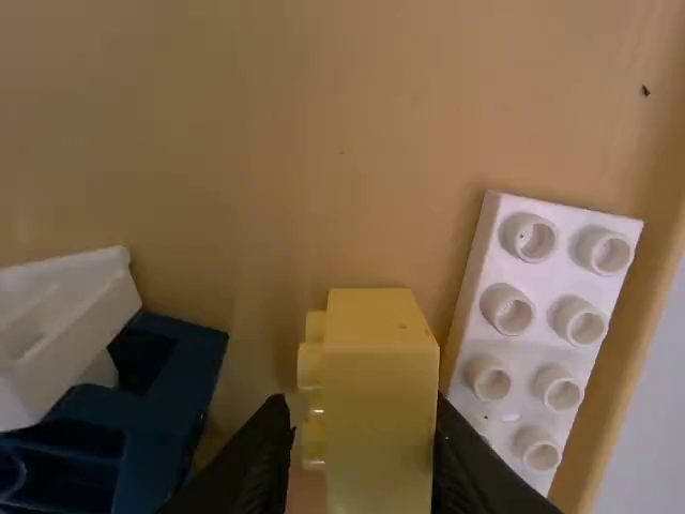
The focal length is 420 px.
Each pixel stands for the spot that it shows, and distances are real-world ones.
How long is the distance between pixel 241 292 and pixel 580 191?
8.1cm

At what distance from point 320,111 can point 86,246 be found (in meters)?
0.062

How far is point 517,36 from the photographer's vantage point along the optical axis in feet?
0.282

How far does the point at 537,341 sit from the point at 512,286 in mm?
15

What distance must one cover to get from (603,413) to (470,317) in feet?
0.155

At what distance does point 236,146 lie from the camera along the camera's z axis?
9.0 cm

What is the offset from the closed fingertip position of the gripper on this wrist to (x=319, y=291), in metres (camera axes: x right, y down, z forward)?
(-0.008, -0.027, 0.004)

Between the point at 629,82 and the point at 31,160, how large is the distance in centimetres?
13.0

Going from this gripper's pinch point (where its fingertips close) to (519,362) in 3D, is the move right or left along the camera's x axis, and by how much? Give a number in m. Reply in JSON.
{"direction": "right", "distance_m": 0.038}

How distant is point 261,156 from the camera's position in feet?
0.298

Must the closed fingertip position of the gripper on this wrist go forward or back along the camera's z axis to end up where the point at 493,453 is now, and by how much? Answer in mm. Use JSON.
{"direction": "back", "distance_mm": 30}

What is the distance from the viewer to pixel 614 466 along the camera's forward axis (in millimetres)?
118

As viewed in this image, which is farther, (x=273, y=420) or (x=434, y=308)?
(x=434, y=308)

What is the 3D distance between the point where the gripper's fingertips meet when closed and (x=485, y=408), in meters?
0.031

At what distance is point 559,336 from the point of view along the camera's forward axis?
94 mm

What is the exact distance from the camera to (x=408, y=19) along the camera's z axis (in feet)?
0.278

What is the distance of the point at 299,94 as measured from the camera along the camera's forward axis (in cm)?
8.8

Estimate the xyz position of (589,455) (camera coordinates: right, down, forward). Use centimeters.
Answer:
(6.2, 5.0, 10.7)

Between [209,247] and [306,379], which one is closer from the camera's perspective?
[306,379]

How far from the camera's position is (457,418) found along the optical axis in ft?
0.251

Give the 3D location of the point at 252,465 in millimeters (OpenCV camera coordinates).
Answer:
(-15, 31, 63)

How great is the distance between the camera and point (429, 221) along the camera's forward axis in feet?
0.310

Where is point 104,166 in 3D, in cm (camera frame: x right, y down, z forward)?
(-5.4, -2.1, 9.1)
